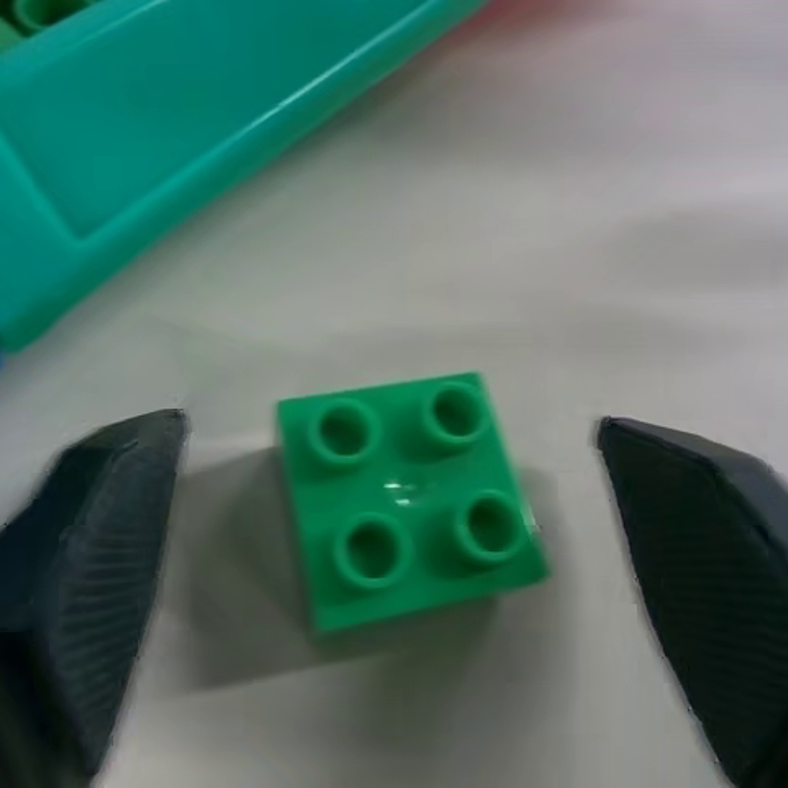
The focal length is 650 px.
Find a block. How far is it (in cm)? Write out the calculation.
Pixel: (411, 509)
Edge pixels: (385, 385), (432, 605)
Apparent size = sqrt((432 - 385)^2 + (605 - 385)^2) = 225 px
Physical size ≈ 3.1 cm
Depth = focal length * physical size / apparent size = 650 * 3.1 / 225 = 9.0 cm
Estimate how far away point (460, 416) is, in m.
0.096
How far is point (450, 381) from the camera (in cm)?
9.7
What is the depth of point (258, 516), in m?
0.101
